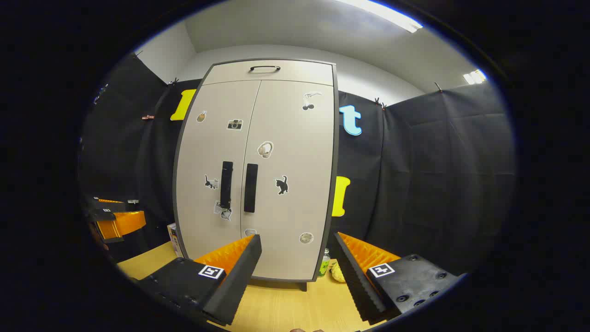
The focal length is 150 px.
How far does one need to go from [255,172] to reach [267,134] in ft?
0.425

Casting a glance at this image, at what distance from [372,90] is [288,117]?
1.355m

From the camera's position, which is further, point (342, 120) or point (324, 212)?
point (342, 120)

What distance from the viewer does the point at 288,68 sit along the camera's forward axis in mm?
430

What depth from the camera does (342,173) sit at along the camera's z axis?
96.0cm

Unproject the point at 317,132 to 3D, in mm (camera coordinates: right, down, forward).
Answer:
(63, -124, 418)

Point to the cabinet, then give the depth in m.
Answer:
[258, 175], 0.408 m

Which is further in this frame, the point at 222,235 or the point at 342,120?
the point at 342,120

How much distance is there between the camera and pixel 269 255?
0.402m

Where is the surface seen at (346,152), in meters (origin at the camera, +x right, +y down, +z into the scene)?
(0.346, -0.131, 0.964)

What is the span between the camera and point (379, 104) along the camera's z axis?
1.010 m

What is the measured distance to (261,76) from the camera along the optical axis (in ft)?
1.386

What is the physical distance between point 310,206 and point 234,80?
0.566 metres

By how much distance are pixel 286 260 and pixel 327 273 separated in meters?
0.372

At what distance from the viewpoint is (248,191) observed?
0.383 m

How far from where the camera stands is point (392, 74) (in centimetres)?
127.9

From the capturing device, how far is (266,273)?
1.306ft
